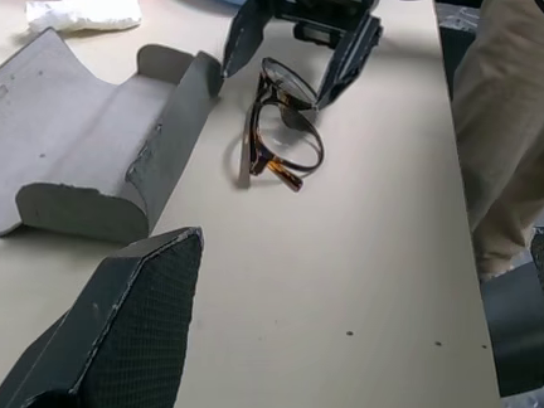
I need to know: is the point at x=121, y=107 nearer the camera than the point at x=62, y=236 is? Answer: No
I need to know: is the point at x=76, y=263 nearer the camera than the point at x=69, y=146 is? Answer: Yes
I need to know: is the point at x=521, y=51 nearer the camera than the point at x=160, y=209 is? Answer: No
Next, the distance between the point at x=160, y=209 and the point at x=355, y=51. (in centimeters) Answer: 15.8 centimetres
